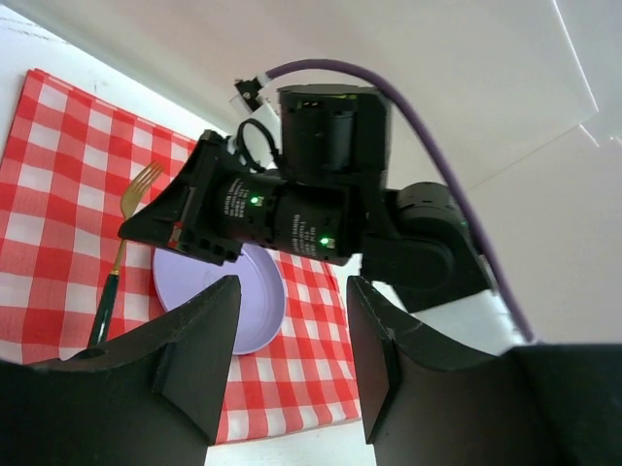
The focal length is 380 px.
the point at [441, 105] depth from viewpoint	0.752 m.
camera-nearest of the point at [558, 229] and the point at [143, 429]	The point at [143, 429].
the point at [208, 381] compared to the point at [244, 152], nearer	The point at [208, 381].
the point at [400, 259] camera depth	0.227 m.
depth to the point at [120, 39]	0.569 m.
